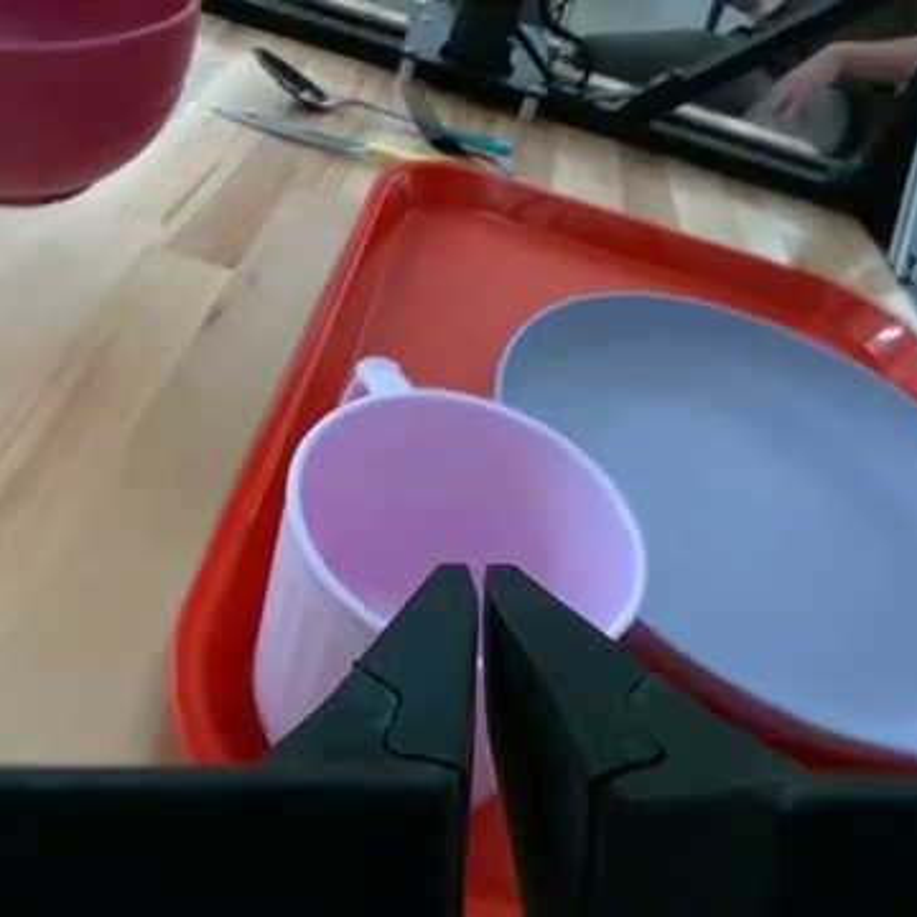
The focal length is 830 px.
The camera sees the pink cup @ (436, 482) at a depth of 23.7 centimeters.
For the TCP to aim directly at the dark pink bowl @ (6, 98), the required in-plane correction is 13.6 centimeters to the left and 7.6 centimeters up.
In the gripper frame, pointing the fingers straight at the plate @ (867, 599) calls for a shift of 17.8 centimeters to the right and 11.3 centimeters down.
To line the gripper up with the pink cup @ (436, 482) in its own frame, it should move 0.3 centimeters to the left and 3.0 centimeters down.
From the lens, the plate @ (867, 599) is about 33.9 centimeters away.
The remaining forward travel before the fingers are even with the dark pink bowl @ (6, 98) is 18.0 centimeters.
